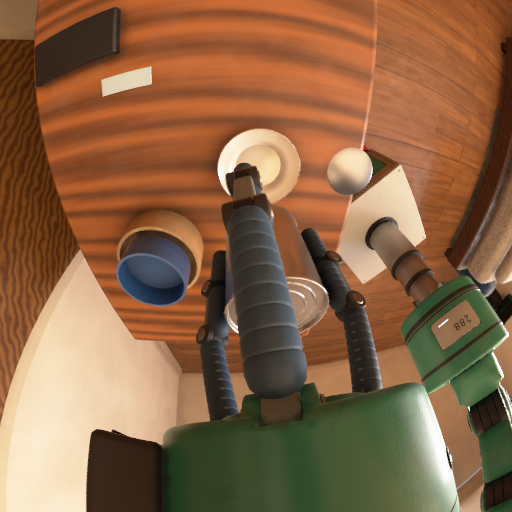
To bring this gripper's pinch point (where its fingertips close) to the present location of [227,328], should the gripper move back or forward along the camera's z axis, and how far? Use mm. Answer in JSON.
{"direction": "back", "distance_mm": 34}

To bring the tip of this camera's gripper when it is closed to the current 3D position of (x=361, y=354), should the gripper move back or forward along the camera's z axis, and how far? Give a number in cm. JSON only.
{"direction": "back", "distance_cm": 7.6}

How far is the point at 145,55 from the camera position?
0.571 ft

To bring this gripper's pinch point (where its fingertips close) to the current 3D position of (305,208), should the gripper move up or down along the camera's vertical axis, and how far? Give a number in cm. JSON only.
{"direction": "up", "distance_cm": 5.6}

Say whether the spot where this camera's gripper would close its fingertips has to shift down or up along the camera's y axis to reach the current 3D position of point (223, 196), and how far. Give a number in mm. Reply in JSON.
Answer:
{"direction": "up", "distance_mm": 68}

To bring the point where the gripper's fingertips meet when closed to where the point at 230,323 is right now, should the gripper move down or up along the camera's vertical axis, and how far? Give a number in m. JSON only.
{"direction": "down", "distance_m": 0.064}

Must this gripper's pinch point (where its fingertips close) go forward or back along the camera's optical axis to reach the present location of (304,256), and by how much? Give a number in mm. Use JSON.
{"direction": "back", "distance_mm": 34}

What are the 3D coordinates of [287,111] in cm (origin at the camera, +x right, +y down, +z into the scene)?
(4.1, -18.8, 24.7)

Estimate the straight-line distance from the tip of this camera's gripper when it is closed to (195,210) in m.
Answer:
0.189

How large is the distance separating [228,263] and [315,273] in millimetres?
60

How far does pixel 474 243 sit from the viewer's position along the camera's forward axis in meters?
1.252

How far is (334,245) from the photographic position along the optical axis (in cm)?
39.9

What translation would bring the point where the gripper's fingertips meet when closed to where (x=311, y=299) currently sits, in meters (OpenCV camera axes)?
(0.032, 0.047, -0.037)

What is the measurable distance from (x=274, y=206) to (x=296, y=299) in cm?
8.5

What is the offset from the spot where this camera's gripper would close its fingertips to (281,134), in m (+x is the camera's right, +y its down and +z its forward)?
(0.029, -0.132, 0.075)

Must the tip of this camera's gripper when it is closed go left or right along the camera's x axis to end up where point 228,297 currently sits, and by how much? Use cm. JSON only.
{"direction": "left", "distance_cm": 2.0}

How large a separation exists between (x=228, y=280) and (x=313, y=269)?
0.179 feet

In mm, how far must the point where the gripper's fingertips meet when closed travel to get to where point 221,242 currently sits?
207

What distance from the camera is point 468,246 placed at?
1.283m

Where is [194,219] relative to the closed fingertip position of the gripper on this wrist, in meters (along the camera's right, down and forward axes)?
(-0.100, -0.038, 0.164)
